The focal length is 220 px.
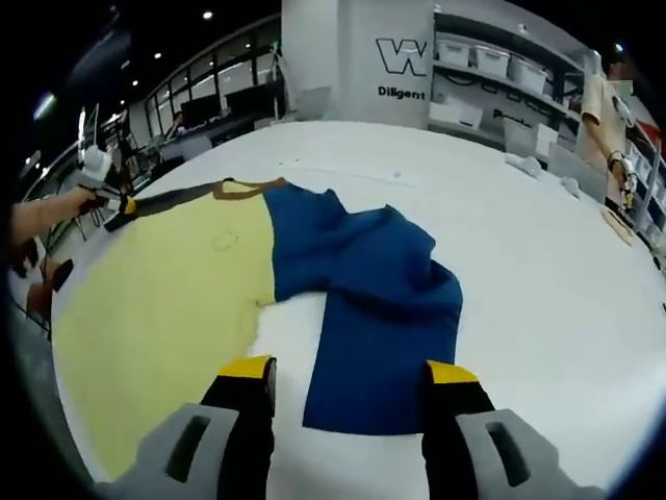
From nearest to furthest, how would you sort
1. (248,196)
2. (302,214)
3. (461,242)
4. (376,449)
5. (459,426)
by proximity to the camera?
(459,426)
(376,449)
(461,242)
(302,214)
(248,196)

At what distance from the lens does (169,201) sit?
12.04 inches

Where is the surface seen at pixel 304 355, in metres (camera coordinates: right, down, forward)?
(-0.026, 0.061, 0.131)

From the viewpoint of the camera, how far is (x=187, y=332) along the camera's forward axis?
13.4 cm

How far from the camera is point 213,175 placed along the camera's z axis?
0.39 m

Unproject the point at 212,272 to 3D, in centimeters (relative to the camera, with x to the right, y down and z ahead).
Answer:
(-12.5, 1.0, 18.1)

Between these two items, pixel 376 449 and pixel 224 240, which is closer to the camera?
pixel 376 449

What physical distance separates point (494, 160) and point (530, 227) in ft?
1.29

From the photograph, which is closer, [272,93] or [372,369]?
[372,369]

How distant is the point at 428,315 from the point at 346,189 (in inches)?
8.55

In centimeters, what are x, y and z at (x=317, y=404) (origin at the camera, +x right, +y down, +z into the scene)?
(-1.6, 8.2, 10.6)

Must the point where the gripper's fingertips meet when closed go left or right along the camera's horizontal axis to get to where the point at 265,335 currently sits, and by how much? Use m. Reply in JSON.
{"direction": "left", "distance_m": 0.067}

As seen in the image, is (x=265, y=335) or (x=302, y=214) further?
(x=302, y=214)

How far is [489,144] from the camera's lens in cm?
163.1

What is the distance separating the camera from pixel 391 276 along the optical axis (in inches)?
6.29

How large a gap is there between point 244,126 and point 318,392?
2487 millimetres

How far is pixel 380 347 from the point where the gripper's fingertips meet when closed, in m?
0.01

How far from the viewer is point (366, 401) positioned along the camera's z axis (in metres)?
0.11

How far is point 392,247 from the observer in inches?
6.79

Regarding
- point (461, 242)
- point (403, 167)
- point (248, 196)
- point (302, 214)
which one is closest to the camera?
point (461, 242)

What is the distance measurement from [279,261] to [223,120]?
9.251ft

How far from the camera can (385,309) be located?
0.481ft

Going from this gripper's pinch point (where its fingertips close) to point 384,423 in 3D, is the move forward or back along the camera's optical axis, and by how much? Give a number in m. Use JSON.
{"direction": "back", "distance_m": 0.031}

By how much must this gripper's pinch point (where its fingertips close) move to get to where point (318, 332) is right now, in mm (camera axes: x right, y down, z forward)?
(-29, -7, 15)

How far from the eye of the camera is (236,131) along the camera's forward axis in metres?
1.77

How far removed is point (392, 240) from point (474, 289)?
3.32 inches

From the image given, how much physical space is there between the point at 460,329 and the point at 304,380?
0.11m
